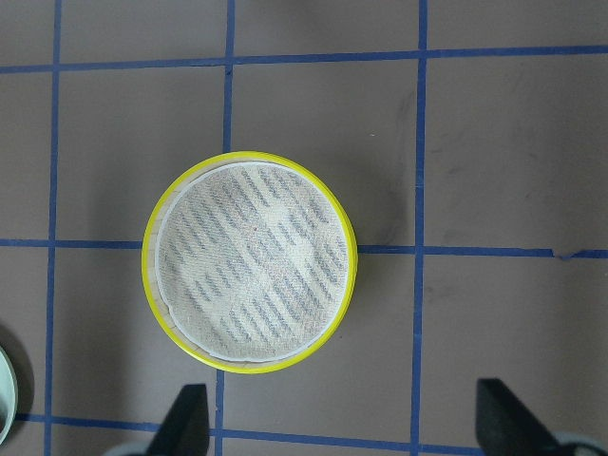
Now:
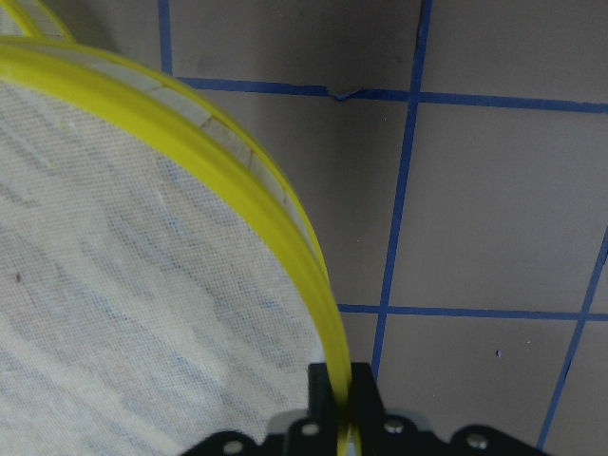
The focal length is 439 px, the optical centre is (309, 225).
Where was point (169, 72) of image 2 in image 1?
[421, 243]
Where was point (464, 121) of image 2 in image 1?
out of view
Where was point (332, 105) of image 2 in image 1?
[558, 264]
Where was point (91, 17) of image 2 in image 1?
[364, 206]
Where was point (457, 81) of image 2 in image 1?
out of view
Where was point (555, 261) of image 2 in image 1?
out of view
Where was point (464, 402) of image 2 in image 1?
out of view
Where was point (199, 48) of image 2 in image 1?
[445, 224]
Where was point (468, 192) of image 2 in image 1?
out of view
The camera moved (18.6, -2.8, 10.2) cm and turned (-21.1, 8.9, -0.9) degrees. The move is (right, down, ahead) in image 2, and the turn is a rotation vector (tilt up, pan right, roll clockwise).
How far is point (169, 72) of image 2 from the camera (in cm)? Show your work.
Same point in image 1: (421, 243)
Lens distortion: small
Without the rotation = (421, 243) rotated by (21.1, -8.9, 0.9) degrees = (355, 79)
Shift in x = 355 − 169 = 186 px
Pixels from centre = 355 − 309 = 46 px
Depth = (focal length × move right − pixels from centre × move ahead) ÷ shift = (439 × 18.6 − 46 × 10.2) ÷ 186 = (8165.4 − 469.2) ÷ 186 = 7696.2 ÷ 186 = 41.4 cm
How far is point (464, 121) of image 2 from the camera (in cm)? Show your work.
Same point in image 1: out of view, so can't triangulate
Estimated depth ≈ 43.7 cm
